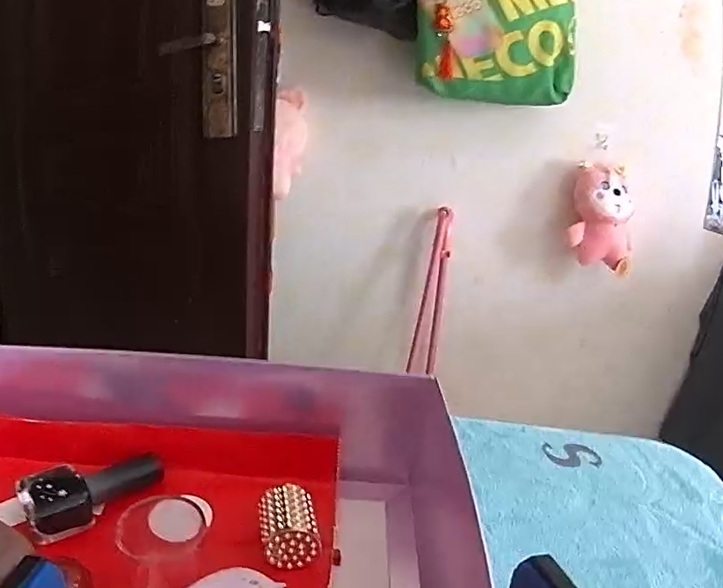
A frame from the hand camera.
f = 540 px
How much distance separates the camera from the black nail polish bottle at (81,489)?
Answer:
Somewhere near 21.9 cm.
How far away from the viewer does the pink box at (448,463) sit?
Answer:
Somewhere near 21.3 cm.
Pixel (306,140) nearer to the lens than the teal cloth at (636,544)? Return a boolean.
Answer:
false
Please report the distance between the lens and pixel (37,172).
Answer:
Maybe 100.9 cm.
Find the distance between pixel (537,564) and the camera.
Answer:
Somewhere near 9.4 cm.
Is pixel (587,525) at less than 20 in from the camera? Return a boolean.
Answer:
true
